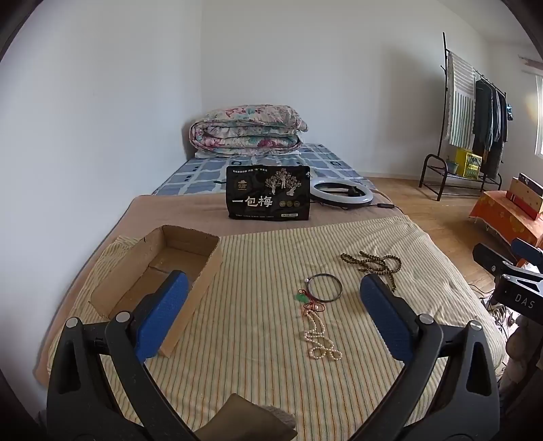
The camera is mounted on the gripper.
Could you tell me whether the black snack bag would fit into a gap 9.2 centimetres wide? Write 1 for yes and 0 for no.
0

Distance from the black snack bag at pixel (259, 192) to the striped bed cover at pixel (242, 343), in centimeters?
40.0 centimetres

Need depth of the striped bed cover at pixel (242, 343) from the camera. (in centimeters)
27.6 centimetres

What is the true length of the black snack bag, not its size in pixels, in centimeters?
23.3 centimetres

